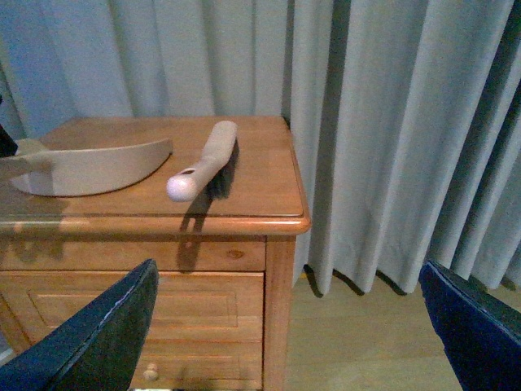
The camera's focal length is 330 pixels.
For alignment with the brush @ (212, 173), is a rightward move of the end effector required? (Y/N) N.
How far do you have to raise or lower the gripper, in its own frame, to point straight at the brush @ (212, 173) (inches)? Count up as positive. -3.0
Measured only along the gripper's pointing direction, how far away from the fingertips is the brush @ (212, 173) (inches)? 9.0
